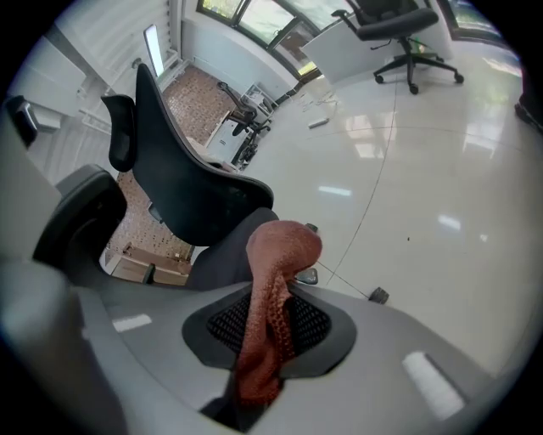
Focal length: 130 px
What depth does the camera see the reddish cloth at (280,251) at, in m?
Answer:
About 0.102 m
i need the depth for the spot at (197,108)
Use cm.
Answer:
About 216.3 cm
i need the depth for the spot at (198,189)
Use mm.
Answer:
About 271 mm
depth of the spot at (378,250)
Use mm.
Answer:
About 373 mm
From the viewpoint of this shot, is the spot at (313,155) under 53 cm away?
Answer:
No
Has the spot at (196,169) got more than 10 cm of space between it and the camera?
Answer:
Yes
